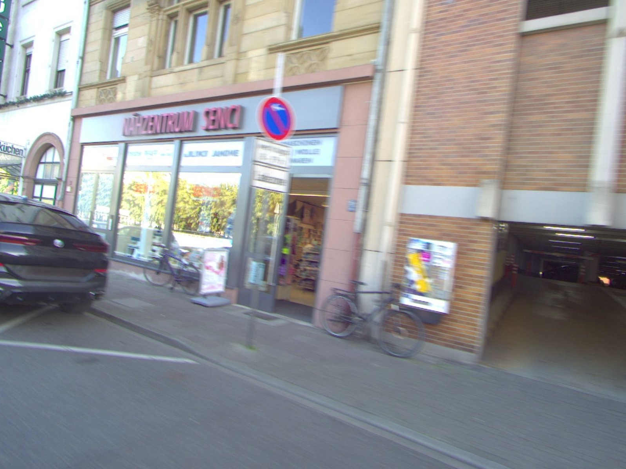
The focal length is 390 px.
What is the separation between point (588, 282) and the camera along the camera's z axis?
1531 cm

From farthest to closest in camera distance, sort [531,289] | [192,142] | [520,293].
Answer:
[531,289] → [520,293] → [192,142]

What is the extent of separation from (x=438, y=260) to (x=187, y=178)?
9.50 meters

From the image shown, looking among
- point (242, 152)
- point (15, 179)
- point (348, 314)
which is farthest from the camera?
point (15, 179)

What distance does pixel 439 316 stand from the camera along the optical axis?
5.77 meters

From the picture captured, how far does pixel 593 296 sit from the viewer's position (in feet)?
40.7

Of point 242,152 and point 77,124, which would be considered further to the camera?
point 77,124

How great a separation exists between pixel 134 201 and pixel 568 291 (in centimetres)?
1412

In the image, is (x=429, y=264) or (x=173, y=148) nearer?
(x=429, y=264)

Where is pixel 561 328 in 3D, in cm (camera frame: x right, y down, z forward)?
(530, 193, 833)

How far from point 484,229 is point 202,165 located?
641 cm

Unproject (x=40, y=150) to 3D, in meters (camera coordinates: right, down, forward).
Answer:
(-9.84, -2.92, 13.75)

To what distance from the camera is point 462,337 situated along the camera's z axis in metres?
5.82

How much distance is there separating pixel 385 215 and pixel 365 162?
3.33 feet

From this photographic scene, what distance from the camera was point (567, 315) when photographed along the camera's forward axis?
31.3 ft

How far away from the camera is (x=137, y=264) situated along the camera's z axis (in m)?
10.0

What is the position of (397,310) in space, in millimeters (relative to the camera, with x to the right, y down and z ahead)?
(1302, 1127, 5957)

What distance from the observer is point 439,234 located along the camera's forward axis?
6.14m

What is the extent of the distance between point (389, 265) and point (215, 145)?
5.11 m

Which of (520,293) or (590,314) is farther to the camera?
(520,293)

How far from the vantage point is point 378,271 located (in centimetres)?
659

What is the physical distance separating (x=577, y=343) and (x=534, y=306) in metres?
3.05

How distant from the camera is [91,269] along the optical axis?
547 cm
